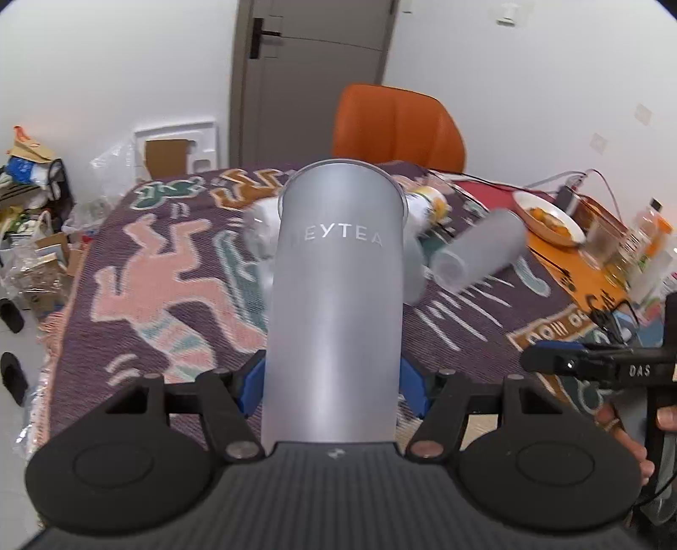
sensor-to-tall frosted cup marked HEYTEA near (336, 305) distance - 11.7 centimeters
sensor-to-point (244, 111) distance - 147.0 centimeters
sensor-to-orange chair near (397, 123) distance - 87.6 centimeters
sensor-to-patterned tablecloth near (160, 296) distance - 29.6 centimeters
sensor-to-point (599, 246) distance - 51.8 centimeters
